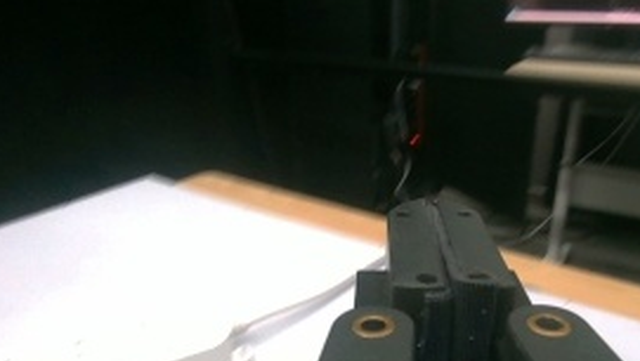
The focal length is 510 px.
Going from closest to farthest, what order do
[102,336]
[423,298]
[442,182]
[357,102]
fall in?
1. [423,298]
2. [102,336]
3. [357,102]
4. [442,182]

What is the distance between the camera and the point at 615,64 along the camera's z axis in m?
1.35

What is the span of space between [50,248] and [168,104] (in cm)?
104.6

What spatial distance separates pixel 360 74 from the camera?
4.430 ft

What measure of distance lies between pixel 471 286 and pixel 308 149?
5.915ft

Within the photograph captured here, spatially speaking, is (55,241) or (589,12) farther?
(589,12)

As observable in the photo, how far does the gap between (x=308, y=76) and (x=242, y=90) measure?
0.25 meters

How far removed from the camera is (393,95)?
2028 millimetres

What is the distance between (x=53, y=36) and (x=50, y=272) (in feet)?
3.02

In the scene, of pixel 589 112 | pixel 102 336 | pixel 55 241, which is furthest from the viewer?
pixel 589 112

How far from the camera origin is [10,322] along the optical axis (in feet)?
1.48

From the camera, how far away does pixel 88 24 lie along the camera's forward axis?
52.46 inches

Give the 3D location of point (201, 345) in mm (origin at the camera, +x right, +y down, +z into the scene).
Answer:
(-82, 117, 366)

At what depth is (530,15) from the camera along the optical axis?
62.83 inches

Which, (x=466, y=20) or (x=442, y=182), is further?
(x=442, y=182)

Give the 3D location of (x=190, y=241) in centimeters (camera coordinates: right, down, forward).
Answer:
(-14.3, 6.9, 58.6)

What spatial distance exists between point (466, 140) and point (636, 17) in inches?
33.74

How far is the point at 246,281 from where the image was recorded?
0.50 metres

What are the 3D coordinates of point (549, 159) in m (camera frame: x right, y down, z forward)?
(0.917, -0.086, 1.972)

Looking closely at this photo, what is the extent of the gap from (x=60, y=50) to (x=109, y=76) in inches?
5.38

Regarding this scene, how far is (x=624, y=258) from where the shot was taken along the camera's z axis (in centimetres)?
182.9

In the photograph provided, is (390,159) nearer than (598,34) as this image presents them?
No

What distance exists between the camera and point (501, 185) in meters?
2.07
